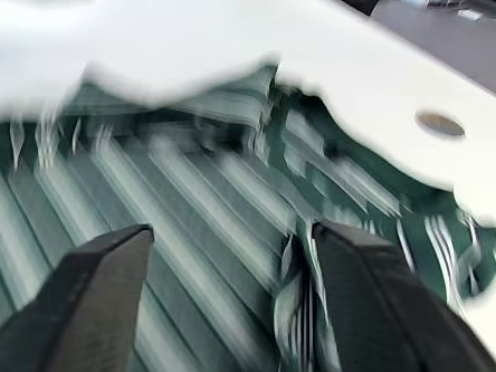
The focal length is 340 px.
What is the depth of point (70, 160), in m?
0.25
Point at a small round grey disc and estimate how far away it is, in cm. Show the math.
Location: (444, 126)
Endpoints: (416, 116), (463, 132)
Apparent size = sqrt((463 - 416)**2 + (132 - 116)**2) = 50 px
Physical size ~ 4.8 cm
Depth = focal length * physical size / apparent size = 340 * 4.8 / 50 = 32.6 cm
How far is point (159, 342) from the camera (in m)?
0.17
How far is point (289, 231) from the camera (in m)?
0.23
